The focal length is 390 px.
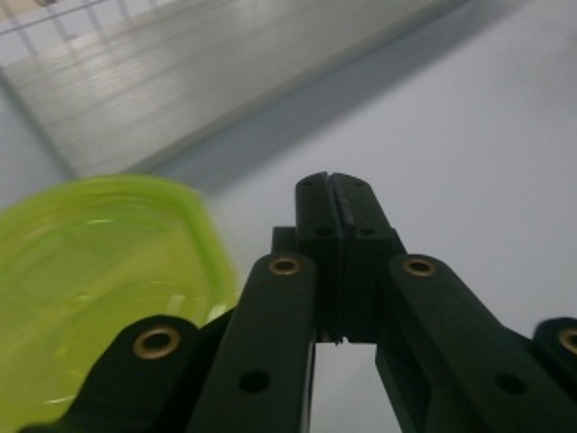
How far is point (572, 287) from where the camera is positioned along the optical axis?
0.192 meters

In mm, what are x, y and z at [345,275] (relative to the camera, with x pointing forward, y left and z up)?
(86, -13, -13)

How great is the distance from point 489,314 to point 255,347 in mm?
38

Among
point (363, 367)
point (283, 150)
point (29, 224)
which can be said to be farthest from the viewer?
point (283, 150)

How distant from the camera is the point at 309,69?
27.7 centimetres

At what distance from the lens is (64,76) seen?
0.280 meters

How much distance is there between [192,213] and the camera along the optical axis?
15.1 centimetres

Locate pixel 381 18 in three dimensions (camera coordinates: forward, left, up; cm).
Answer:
(31.2, -7.5, 15.9)

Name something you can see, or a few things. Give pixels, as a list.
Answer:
- lid (56, 298)

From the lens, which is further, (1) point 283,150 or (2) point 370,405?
(1) point 283,150

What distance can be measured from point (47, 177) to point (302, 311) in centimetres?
23.5

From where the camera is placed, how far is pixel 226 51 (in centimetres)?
29.1

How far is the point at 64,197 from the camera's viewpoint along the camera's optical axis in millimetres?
158

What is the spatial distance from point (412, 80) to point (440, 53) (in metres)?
0.045

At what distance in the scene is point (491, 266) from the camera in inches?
7.89

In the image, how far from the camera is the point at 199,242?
0.145 meters

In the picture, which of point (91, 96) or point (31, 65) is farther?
point (31, 65)

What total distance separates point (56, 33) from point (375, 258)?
1.153 feet
